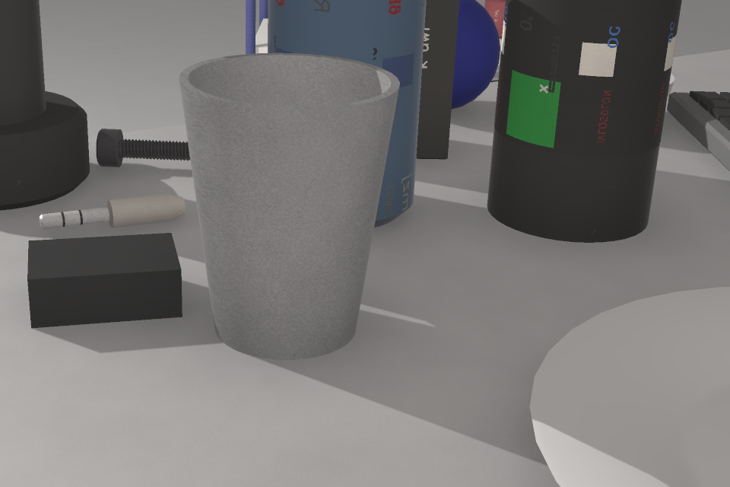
The estimated depth of the cup seen at (287, 193) from the camera is 14 inches.
The estimated depth of point (168, 262) from the camera is 16 inches.
The estimated depth of the block seen at (103, 280) from the camera is 16 inches.
